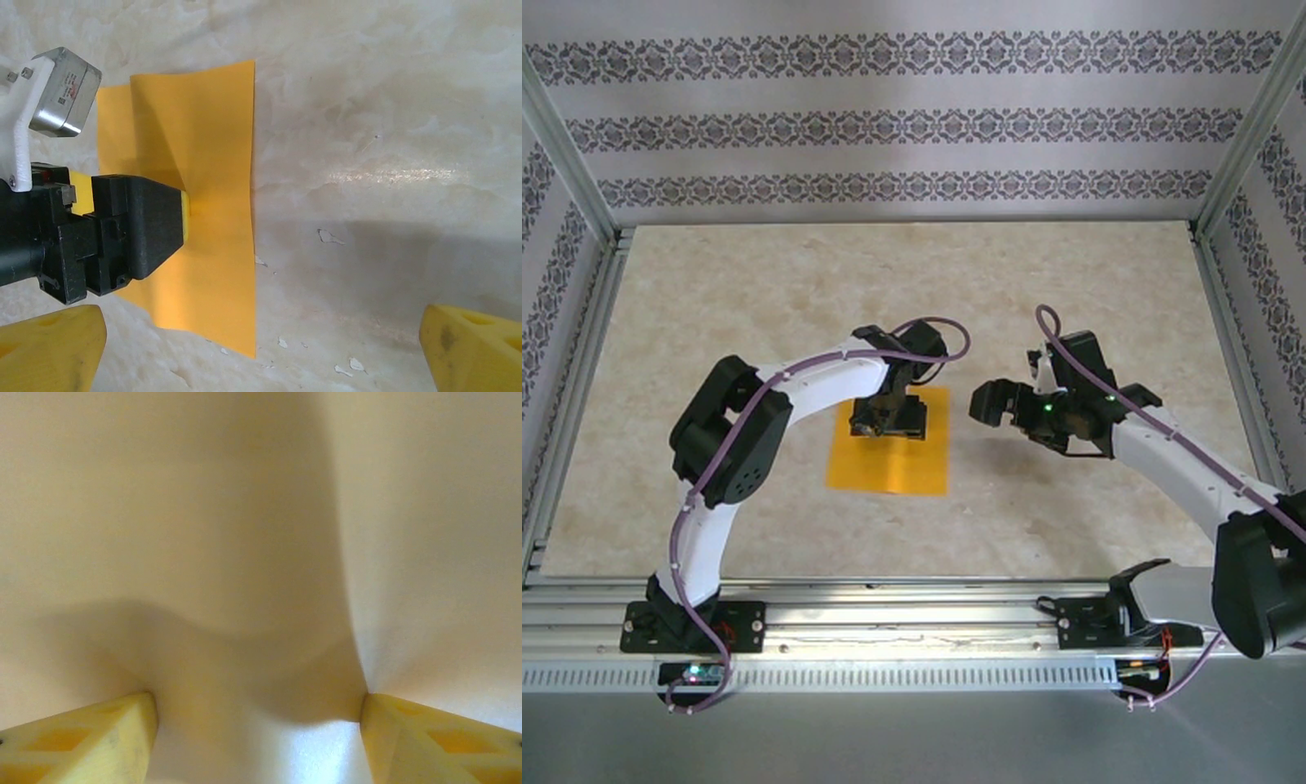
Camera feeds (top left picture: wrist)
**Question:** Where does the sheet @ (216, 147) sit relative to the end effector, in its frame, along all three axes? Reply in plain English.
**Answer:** 30 millimetres left, 9 millimetres up and 145 millimetres forward, gripper frame.

